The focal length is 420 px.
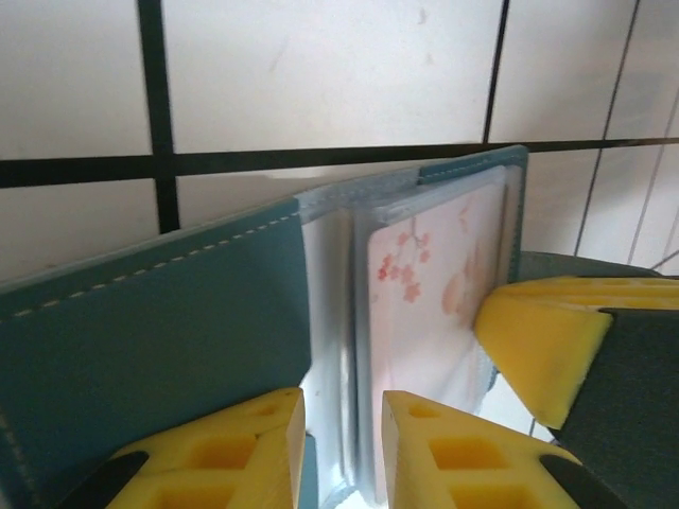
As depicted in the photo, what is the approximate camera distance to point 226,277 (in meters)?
0.078

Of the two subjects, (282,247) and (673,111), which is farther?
(673,111)

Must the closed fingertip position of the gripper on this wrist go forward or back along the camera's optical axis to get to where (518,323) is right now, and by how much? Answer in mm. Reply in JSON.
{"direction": "forward", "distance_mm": 29}

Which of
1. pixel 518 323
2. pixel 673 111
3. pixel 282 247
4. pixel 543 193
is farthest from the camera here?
pixel 673 111

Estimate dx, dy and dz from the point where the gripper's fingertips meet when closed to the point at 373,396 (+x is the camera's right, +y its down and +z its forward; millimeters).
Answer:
(8, 3, 18)

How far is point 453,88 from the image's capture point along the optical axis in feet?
0.379

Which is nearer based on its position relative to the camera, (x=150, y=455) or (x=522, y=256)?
(x=150, y=455)

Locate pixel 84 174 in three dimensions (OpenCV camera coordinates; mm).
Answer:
(-40, -13, 65)

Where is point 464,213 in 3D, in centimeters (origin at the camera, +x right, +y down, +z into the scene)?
(3.7, -1.3, 12.3)

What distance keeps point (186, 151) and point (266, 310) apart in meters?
0.034

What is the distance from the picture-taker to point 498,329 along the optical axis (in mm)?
130

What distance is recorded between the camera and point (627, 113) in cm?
20.4

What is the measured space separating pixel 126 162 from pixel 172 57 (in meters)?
0.019

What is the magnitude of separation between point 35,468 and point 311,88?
0.081m

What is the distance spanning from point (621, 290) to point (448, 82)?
7.9 cm

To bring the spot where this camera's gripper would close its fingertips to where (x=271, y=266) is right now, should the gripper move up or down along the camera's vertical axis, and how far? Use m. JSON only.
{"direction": "up", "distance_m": 0.032}

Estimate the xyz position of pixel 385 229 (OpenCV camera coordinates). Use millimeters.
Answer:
(11, -6, 99)

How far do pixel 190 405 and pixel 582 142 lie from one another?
0.609 ft

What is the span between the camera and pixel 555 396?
10.8 centimetres

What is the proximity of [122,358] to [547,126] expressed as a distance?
15.9 cm

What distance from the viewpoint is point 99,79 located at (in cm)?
6.3

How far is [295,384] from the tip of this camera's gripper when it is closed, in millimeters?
13

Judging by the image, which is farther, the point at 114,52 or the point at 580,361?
the point at 580,361

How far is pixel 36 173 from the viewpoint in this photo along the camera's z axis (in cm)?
6.1

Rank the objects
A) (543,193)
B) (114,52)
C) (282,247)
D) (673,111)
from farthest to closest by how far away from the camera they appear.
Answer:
1. (673,111)
2. (543,193)
3. (282,247)
4. (114,52)

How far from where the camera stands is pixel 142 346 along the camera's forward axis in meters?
0.069

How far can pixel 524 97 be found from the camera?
140 mm
